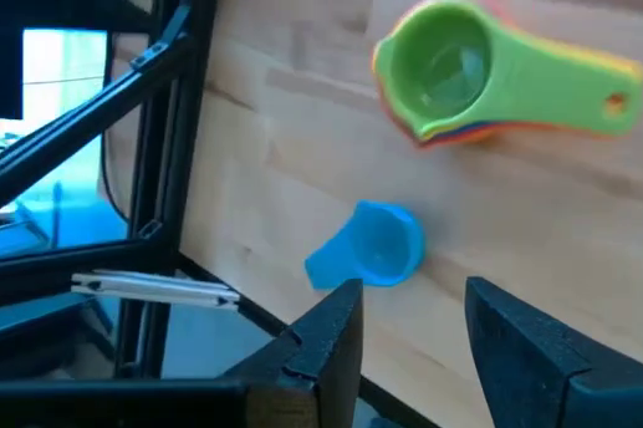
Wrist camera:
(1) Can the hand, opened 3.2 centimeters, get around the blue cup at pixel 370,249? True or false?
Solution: false
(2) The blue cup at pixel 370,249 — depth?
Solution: about 12.2 inches
